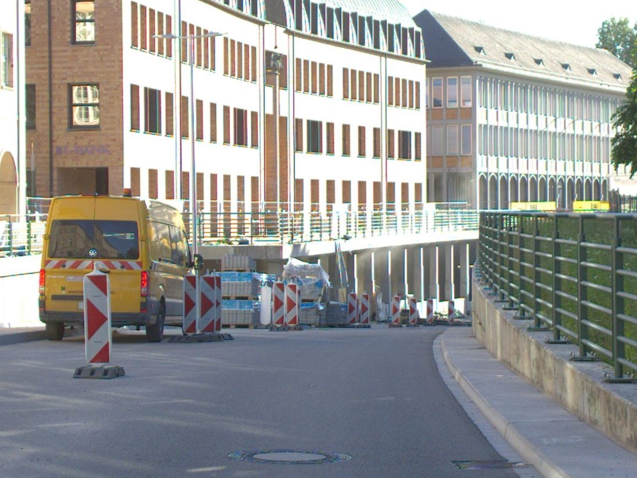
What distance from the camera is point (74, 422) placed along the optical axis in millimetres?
15374

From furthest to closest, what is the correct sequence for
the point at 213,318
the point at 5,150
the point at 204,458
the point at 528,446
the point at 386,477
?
the point at 5,150, the point at 213,318, the point at 528,446, the point at 204,458, the point at 386,477

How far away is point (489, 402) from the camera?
1815 cm

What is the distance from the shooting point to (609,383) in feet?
46.2

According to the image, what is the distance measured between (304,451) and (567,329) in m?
6.59

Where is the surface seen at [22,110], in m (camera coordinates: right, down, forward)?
(-11.12, -4.78, 70.02)

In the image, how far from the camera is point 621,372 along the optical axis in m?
14.8

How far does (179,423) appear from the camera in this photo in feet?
51.3

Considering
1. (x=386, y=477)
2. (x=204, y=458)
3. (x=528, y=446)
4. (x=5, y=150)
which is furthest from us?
(x=5, y=150)

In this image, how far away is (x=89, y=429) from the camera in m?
14.9

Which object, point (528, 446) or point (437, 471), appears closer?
point (437, 471)

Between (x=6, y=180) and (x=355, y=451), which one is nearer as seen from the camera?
(x=355, y=451)

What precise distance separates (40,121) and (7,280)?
2089cm

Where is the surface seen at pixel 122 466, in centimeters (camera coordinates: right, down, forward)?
(-130, 150, 1236)

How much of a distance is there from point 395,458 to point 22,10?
59.1 meters

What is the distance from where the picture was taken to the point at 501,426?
15618 millimetres

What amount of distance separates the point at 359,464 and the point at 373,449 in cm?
83

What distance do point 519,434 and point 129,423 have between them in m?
3.25

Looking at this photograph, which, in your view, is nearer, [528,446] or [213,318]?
[528,446]

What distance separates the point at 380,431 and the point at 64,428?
2.55 m

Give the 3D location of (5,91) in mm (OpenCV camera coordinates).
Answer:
(-11414, -5341, 68104)

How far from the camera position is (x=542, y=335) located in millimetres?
19416

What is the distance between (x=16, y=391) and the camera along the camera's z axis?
18.6m
